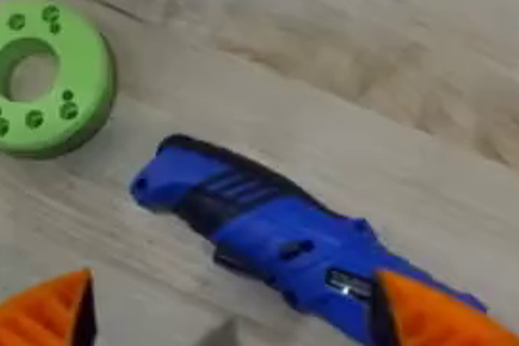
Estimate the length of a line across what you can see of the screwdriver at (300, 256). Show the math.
True span: about 4.8 cm
Edges: (279, 293), (330, 209)
Apparent span = sqrt((330 - 279)^2 + (293 - 209)^2) = 98 px
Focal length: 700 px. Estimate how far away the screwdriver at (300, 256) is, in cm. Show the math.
Distance = focal length * true span / apparent span = 700 * 4.8 / 98 = 34.3 cm
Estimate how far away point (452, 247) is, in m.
0.37
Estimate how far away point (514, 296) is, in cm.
36.1
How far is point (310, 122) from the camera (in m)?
0.38
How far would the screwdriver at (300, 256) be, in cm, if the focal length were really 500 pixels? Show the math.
Distance = focal length * true span / apparent span = 500 * 4.8 / 98 = 24.5 cm
